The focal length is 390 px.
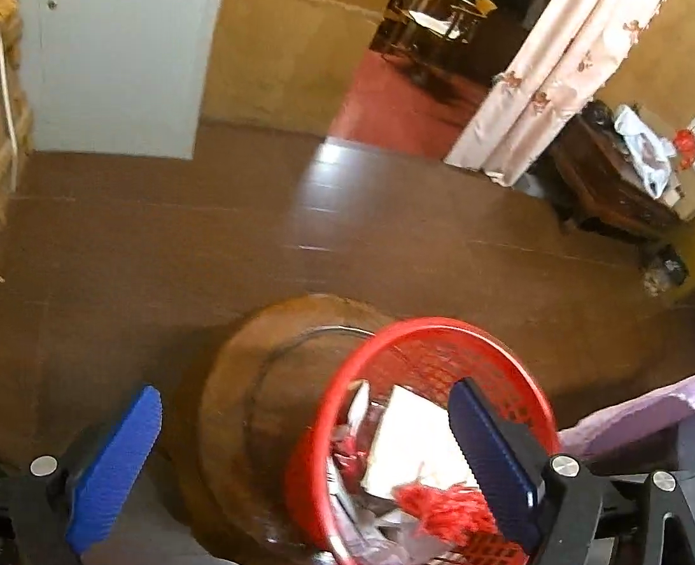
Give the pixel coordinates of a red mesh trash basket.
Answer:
(438,335)

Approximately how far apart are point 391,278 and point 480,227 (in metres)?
0.547

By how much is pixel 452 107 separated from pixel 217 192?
5.902ft

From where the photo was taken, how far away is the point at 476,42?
254.7 centimetres

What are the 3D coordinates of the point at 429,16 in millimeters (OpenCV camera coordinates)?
(684, -2023, 2464)

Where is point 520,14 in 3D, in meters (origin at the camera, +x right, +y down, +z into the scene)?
(1.671, -2.418, 2.722)

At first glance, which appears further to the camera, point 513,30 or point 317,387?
point 513,30

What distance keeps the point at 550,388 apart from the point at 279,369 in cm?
108.1

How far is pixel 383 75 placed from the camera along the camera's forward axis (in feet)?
6.944

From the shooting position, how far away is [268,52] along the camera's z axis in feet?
3.682

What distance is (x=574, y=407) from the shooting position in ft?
3.737

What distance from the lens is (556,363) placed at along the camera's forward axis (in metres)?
1.213

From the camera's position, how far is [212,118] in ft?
3.961

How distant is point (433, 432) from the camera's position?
28.6 centimetres

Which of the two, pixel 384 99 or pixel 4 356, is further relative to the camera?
pixel 384 99

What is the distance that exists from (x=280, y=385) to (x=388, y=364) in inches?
6.07

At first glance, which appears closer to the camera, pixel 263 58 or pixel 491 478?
pixel 491 478

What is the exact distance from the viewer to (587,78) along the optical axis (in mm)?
1319
